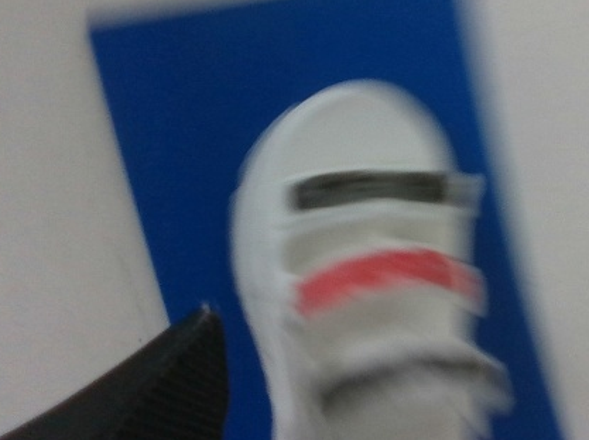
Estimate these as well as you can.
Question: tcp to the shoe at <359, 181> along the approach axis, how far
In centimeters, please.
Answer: 5.4

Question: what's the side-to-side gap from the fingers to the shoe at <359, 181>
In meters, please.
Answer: left by 0.013

